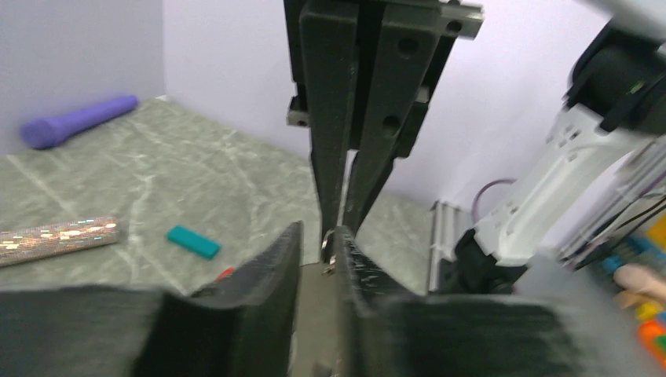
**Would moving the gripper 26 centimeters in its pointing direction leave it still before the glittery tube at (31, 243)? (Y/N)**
N

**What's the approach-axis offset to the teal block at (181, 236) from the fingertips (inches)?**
7.0 inches or so.

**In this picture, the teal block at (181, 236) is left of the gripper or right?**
The answer is left.

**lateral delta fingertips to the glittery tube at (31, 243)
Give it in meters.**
Close to 0.356 meters to the left.

